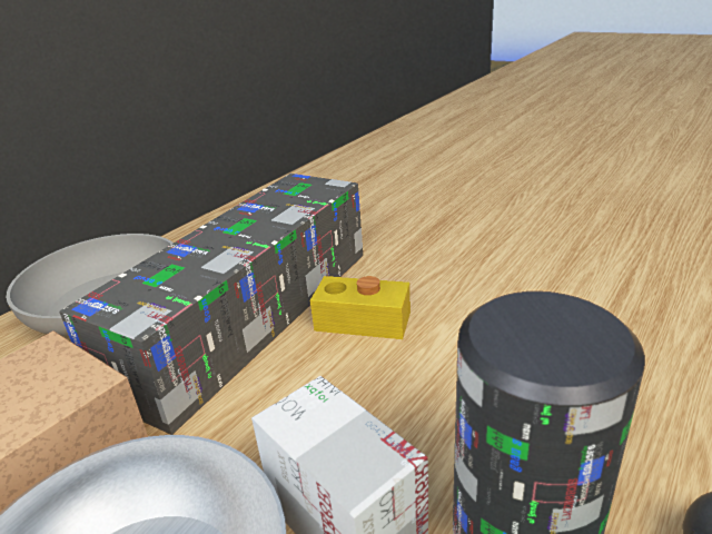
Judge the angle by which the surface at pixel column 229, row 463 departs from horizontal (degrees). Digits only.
71
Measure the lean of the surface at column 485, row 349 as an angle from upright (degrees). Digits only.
89
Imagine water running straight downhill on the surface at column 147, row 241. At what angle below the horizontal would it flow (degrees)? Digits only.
82
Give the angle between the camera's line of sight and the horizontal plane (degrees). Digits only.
30
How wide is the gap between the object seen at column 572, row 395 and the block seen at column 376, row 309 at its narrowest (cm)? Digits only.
13
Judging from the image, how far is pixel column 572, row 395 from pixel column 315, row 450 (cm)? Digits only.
11
